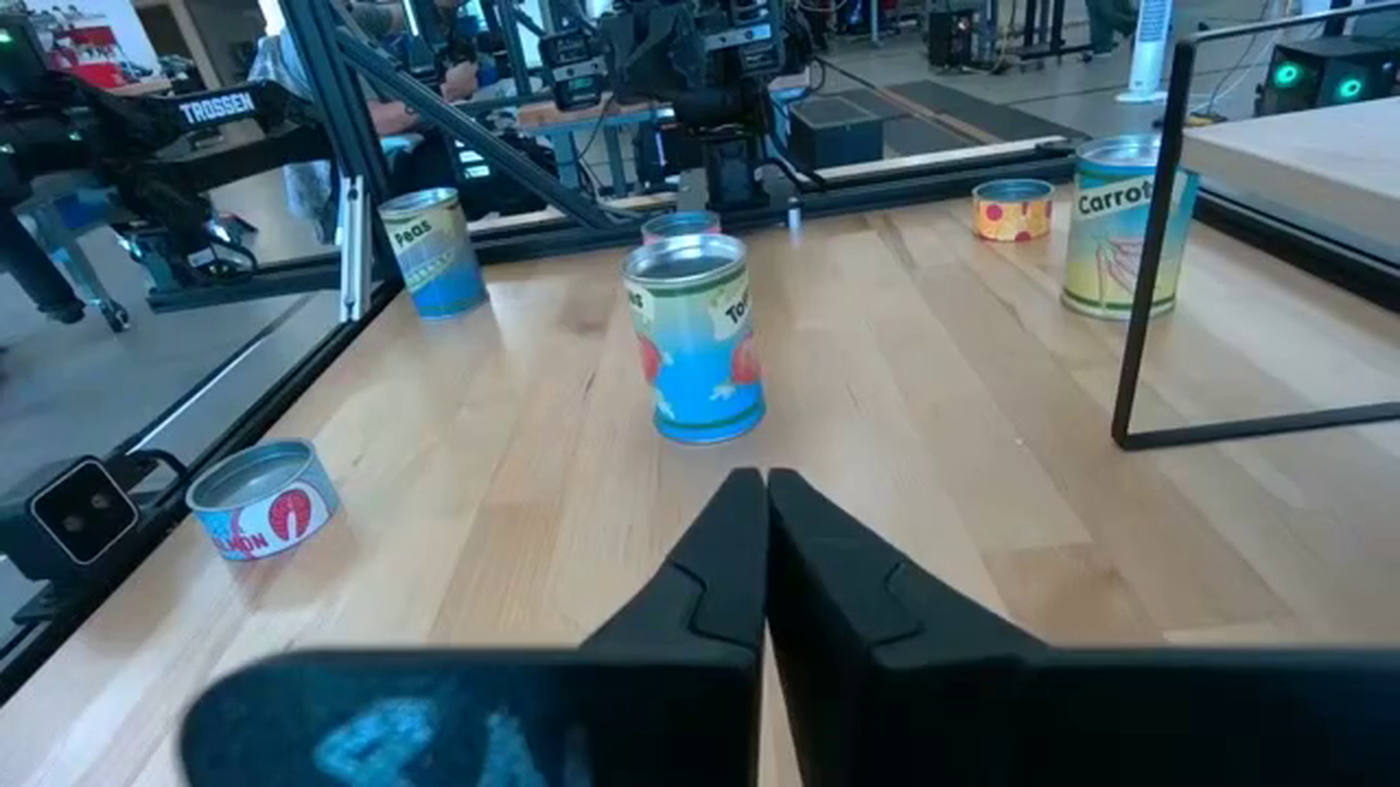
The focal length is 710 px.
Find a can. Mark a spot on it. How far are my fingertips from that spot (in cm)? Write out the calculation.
Where the fingertips would meet: pixel (765, 509), depth ~ 10.9 cm
Can: pixel (687, 272), depth ~ 36.5 cm
Forward = object depth - fingertip depth = 36.5 - 10.9 = 25.6 cm
Right of the fingertips ~ -1.5 cm
Down from the fingertips ~ -7.9 cm
Distance = sqrt(forward**2 + right**2 + down**2) = sqrt(25.6**2 + (-1.5)**2 + (-7.9)**2) = 26.8 cm
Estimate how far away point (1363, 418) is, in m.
0.330
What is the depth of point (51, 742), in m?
0.281
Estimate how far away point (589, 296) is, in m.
0.621
